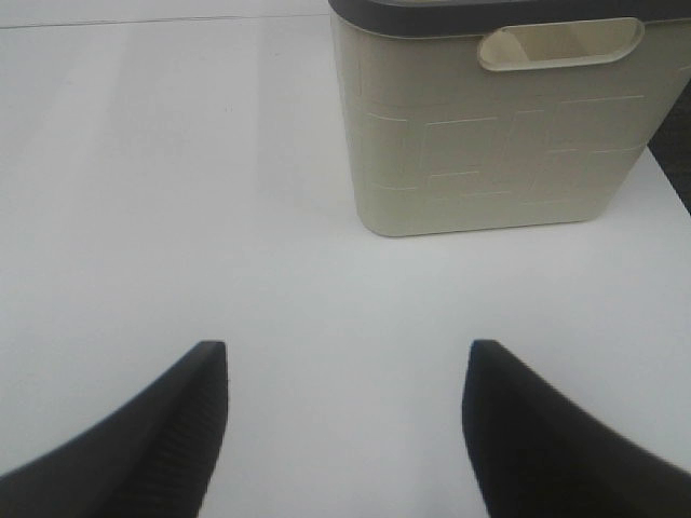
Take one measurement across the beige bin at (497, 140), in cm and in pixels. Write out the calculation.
Actual size ≈ 21.9 cm
Edge pixels: (344, 118), (664, 118)
Size in the image = 664 - 344 = 320 px
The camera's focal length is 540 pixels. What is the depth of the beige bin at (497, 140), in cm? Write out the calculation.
Distance from the camera = focal length * actual size / size in the image = 540 * 21.9 / 320 = 37.0 cm
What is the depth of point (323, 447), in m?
0.359
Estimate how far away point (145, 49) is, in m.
0.650
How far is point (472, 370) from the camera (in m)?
0.114
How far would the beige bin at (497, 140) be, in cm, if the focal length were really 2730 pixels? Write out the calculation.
Distance from the camera = focal length * actual size / size in the image = 2730 * 21.9 / 320 = 186.8 cm
